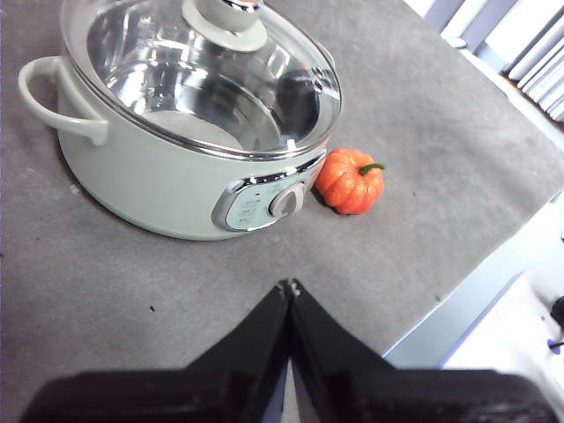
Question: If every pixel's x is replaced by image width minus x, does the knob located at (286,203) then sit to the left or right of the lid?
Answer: Left

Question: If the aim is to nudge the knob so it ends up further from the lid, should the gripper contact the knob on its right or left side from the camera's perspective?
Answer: Left

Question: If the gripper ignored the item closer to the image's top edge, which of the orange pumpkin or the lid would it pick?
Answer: The orange pumpkin

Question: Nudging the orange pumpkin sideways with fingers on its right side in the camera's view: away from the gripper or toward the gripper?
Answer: Toward the gripper

